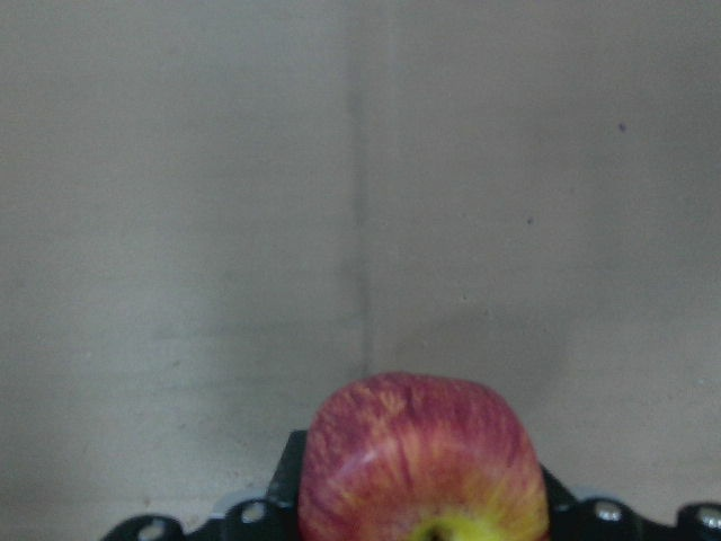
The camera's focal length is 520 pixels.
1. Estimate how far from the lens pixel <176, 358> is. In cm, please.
19.4
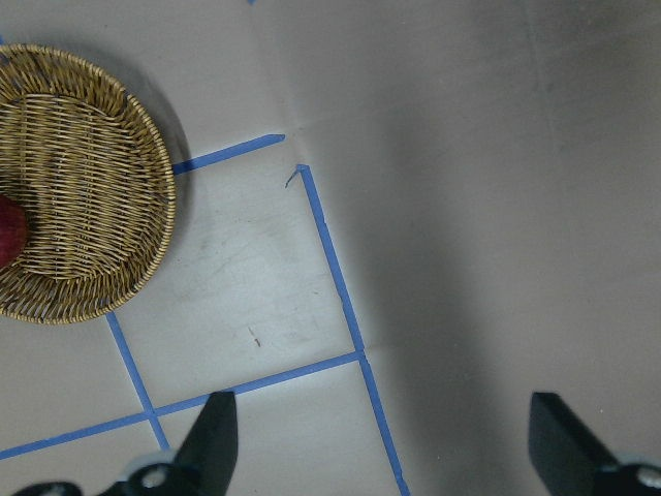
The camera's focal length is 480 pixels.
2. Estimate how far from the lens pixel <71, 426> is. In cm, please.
51.1
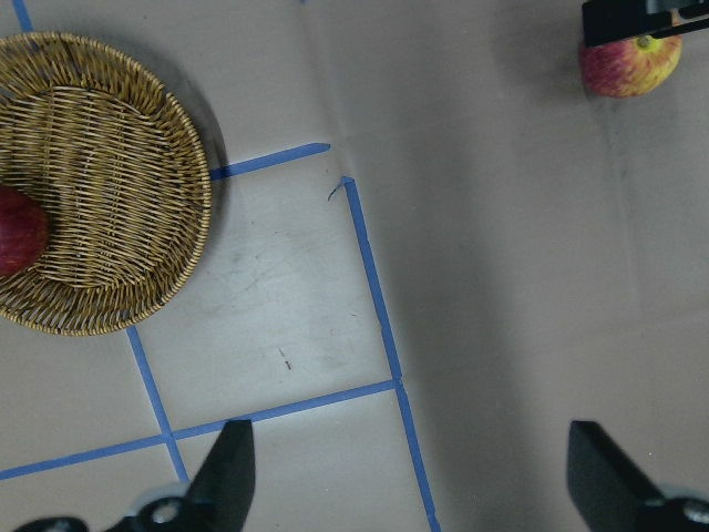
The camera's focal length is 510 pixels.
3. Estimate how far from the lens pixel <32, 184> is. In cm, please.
45.3
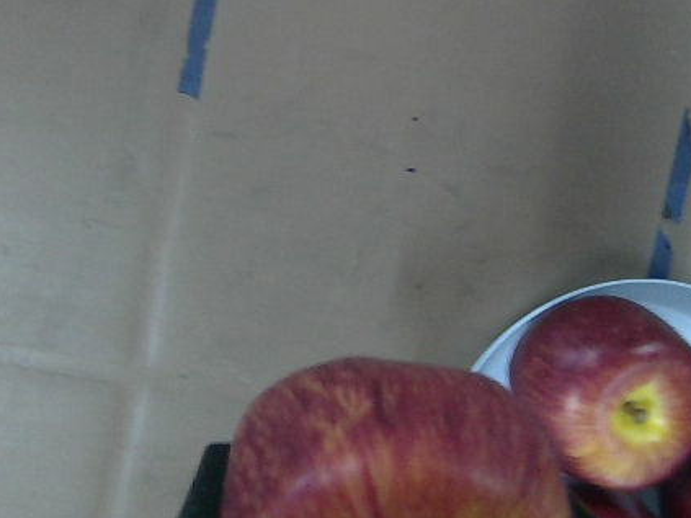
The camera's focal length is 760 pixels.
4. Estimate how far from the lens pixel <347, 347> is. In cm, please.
36.4
